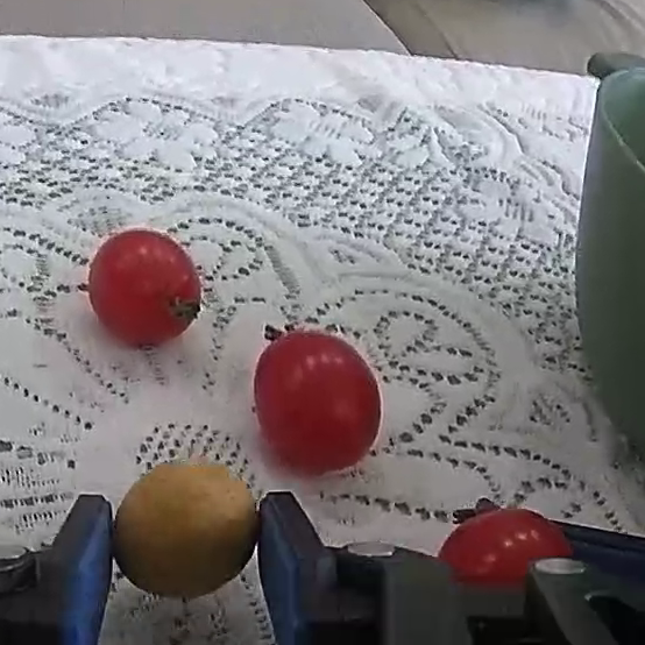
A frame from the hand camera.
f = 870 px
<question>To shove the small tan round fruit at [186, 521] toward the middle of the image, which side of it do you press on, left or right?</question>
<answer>left</answer>
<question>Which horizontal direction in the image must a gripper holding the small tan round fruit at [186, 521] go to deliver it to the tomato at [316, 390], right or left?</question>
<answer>right</answer>
